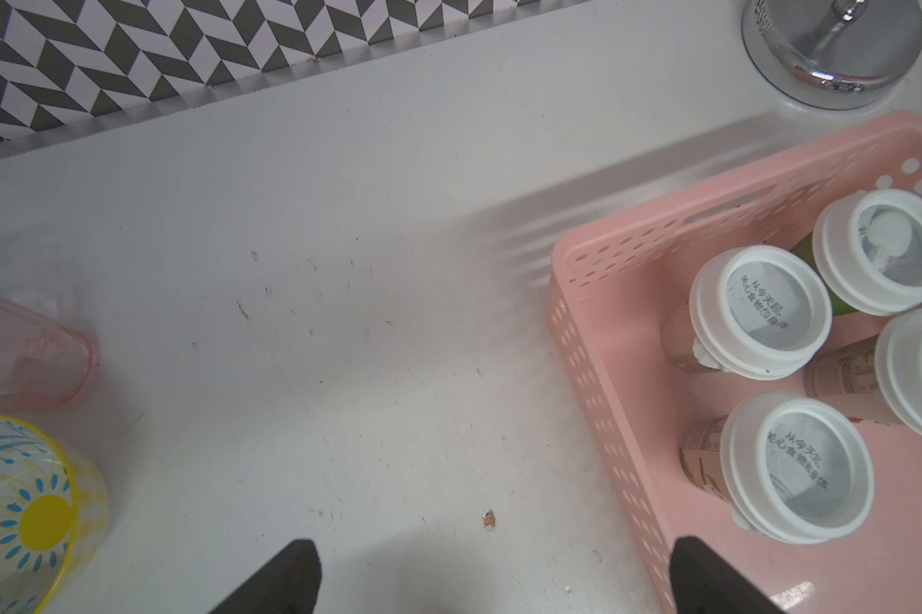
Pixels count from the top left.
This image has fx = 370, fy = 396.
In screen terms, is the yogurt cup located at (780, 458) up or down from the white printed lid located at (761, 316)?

down

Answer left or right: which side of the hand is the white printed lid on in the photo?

right

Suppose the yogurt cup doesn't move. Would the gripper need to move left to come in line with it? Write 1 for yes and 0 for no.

0

